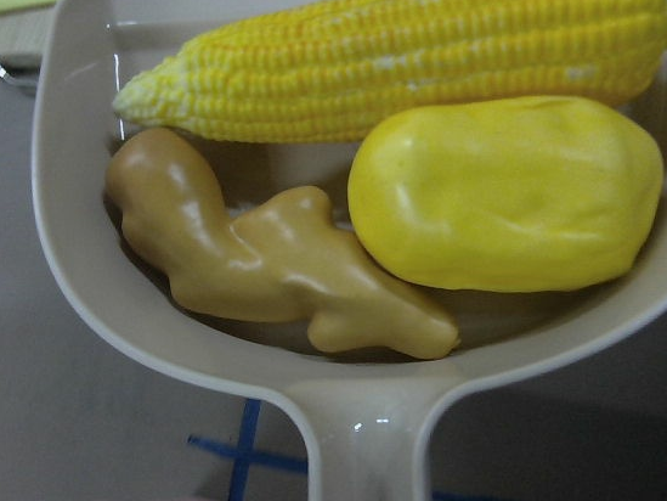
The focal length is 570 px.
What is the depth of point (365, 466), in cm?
13.6
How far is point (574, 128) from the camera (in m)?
0.15
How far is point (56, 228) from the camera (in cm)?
17.5
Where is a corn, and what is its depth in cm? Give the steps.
Position in the image: (317, 71)
Opposite edges: (134, 77), (660, 55)
Apparent span = √((660 − 134)² + (77 − 55)²) = 526 px
Actual span ≈ 16.6 cm
Depth = focal length × actual span ÷ apparent span = 570 × 16.6 ÷ 526 = 18.0 cm
